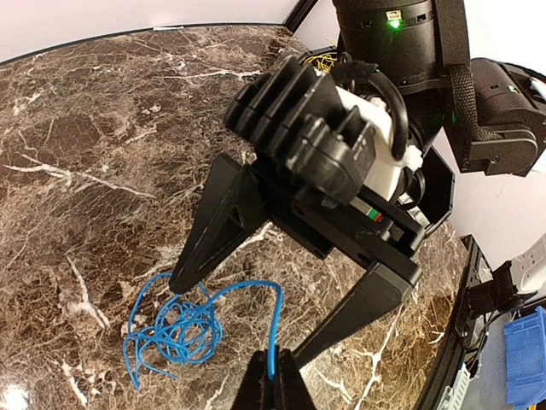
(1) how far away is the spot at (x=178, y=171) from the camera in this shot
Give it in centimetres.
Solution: about 31.1 centimetres
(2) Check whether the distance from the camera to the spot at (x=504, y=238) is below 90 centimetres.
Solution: yes
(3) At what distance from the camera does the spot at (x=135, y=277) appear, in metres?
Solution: about 0.240 metres
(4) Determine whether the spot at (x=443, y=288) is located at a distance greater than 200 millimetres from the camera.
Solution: yes
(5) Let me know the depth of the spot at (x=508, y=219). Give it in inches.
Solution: about 21.2 inches
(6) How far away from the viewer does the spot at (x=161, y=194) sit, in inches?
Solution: about 11.4 inches
